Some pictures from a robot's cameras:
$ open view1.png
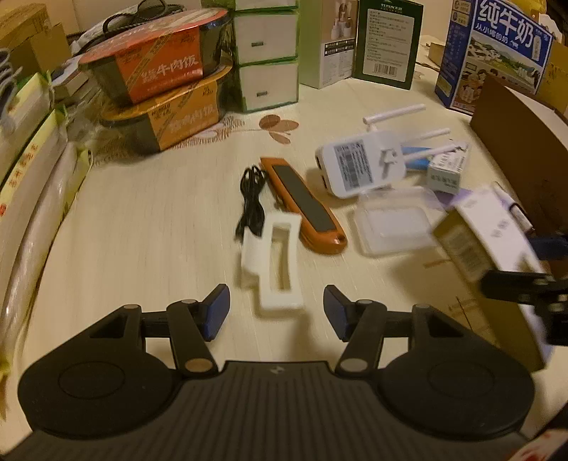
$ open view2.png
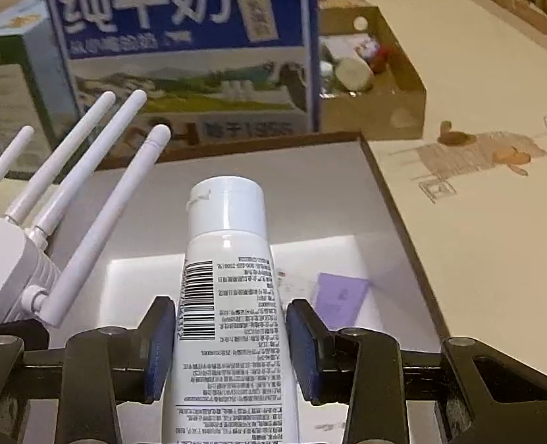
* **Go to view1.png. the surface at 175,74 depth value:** 0.279 m
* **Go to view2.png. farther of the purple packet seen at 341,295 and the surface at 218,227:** the purple packet seen at 341,295
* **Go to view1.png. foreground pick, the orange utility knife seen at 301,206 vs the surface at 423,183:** the orange utility knife seen at 301,206
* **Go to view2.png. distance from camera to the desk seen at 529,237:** 0.457 m
